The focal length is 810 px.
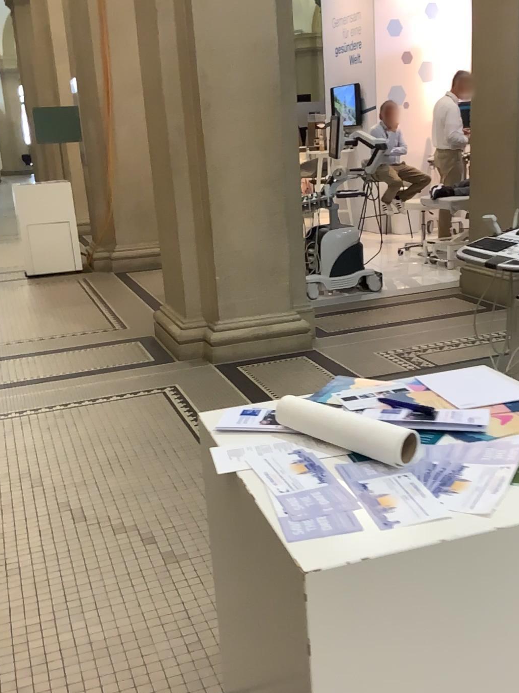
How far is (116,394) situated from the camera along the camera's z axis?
481cm

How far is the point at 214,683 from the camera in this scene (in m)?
2.24

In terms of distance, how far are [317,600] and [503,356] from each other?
3.06 meters

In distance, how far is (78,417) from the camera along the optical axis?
4.48m

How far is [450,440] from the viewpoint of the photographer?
125 cm

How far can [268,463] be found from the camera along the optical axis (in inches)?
48.9

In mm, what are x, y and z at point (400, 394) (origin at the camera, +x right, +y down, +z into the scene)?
(253, 86, 1437)

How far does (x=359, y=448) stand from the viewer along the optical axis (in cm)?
121

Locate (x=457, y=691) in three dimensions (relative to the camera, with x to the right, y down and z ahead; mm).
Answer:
(257, 446, 1031)

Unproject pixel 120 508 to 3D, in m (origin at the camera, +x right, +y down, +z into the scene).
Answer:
(-0.58, 0.67, 3.37)

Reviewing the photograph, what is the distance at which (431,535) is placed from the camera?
0.98m

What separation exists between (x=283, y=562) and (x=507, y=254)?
2.52 m

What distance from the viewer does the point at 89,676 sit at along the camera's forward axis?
7.65 ft

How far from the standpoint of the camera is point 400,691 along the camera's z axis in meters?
1.00
